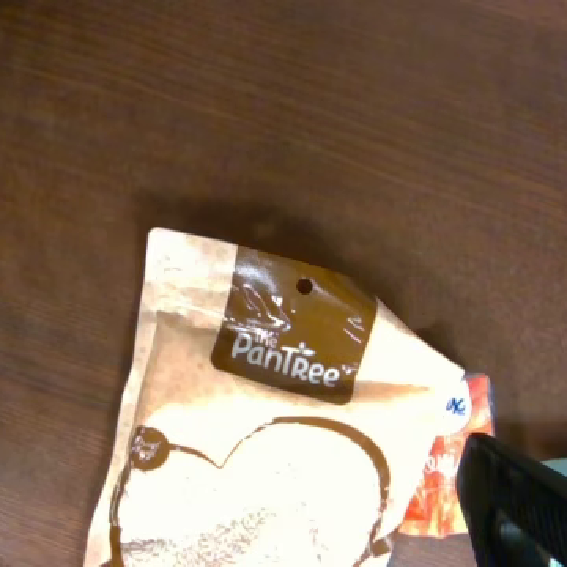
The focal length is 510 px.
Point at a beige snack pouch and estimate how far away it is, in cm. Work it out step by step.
Position in the image: (287, 391)
Edges: (123, 397), (425, 458)
Span in pixels = √((425 - 123)² + (458 - 397)²) = 308 px
Actual span ≈ 15.1 cm
Distance from the camera = focal length · actual span / span in pixels = 510 · 15.1 / 308 = 25.0 cm
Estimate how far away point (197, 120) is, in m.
0.28
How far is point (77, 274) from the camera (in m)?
0.28
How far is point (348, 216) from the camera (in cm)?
27.2
